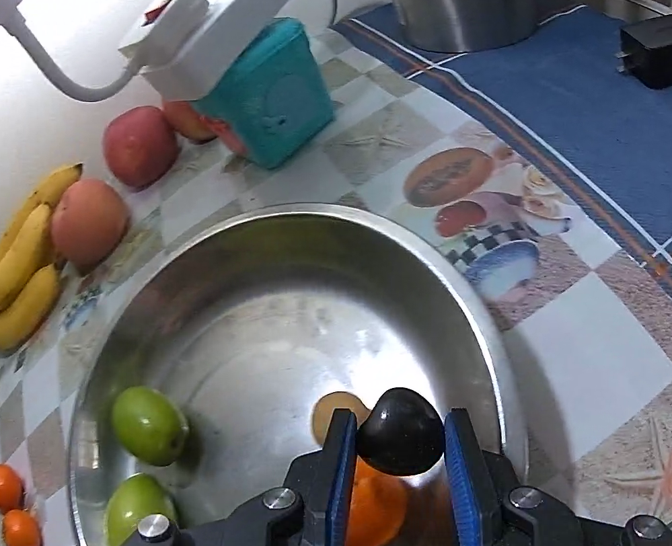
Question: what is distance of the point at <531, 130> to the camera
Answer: approximately 22.0cm

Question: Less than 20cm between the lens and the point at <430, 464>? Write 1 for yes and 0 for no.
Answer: 1

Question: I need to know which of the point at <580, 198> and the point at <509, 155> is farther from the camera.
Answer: the point at <509, 155>

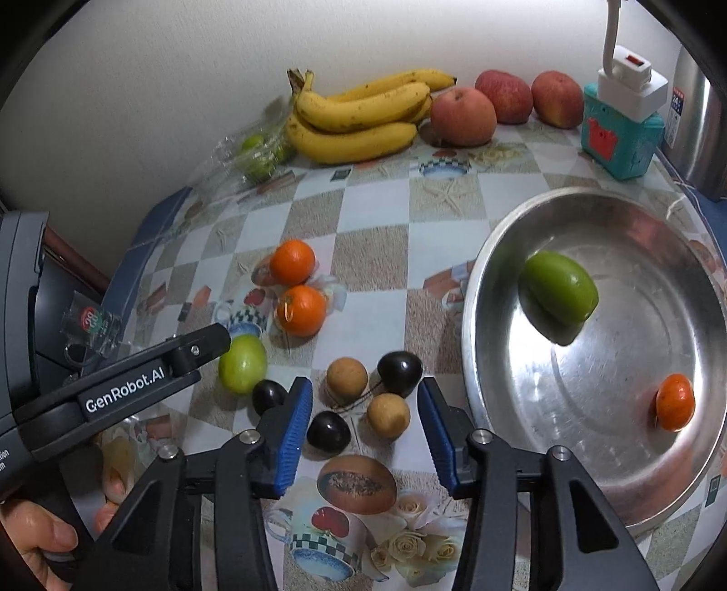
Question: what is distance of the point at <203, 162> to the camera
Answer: approximately 38.6cm

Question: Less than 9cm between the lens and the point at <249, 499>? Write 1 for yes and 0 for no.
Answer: 1

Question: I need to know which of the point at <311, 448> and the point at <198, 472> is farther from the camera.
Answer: the point at <311, 448>

